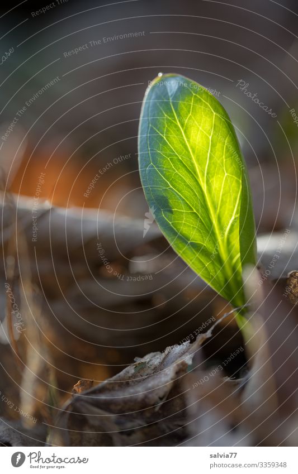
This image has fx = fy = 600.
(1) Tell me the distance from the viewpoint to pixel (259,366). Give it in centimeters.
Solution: The depth is 11.5 cm.
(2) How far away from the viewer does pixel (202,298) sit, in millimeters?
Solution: Its depth is about 133 mm.
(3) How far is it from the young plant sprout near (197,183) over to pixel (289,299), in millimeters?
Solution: About 29 mm, straight-line.
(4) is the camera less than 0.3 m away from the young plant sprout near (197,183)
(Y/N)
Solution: Y.
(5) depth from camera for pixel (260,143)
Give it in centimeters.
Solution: Around 16.1 cm.
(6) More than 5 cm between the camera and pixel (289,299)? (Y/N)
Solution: Y.
